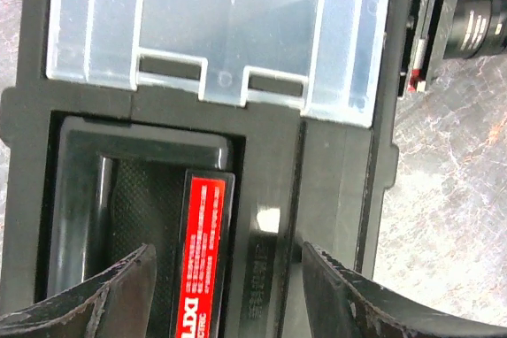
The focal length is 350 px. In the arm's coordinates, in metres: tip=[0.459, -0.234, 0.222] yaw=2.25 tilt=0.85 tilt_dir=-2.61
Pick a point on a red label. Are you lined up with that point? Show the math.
Red label: pixel (206, 190)
Where the gripper would land if it went straight down: (228, 254)
Gap right in the image ≈ -0.009 m
Gap up in the image ≈ 0.028 m
Image right, in the arm's axes = (cos(yaw), sin(yaw)) = (cos(2.25), sin(2.25)) = (-0.628, 0.778)
Image up, in the arm's axes = (-sin(yaw), cos(yaw)) = (-0.778, -0.628)
Move = gap right · image right + gap up · image up = -0.009 · (-0.628, 0.778) + 0.028 · (-0.778, -0.628) = (-0.016, -0.025) m
Goal = tip + move = (0.459, -0.234) + (-0.016, -0.025) = (0.443, -0.259) m
Length of the move = √((-0.016)² + (-0.025)²) = 0.030 m
Lined up (within 0.02 m)? 0.030 ≥ 0.02, so no
